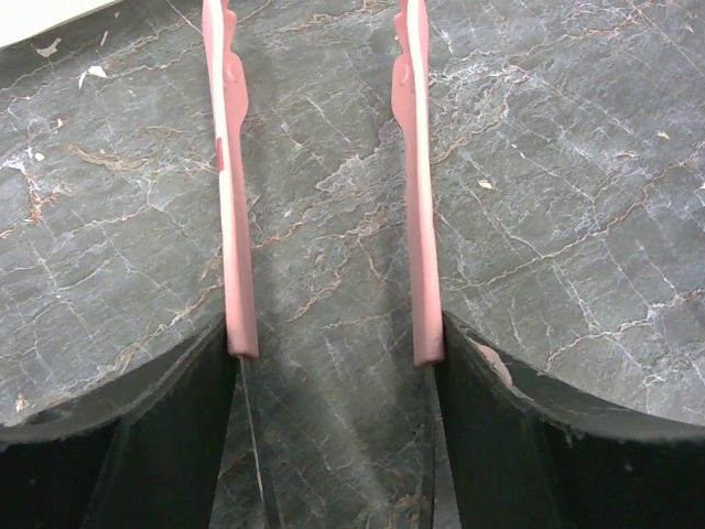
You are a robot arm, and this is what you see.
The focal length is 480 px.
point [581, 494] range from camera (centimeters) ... 6.1
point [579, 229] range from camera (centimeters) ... 16.7
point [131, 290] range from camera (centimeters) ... 15.6
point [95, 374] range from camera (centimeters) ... 14.6
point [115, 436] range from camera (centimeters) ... 6.6
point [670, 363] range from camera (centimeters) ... 15.1
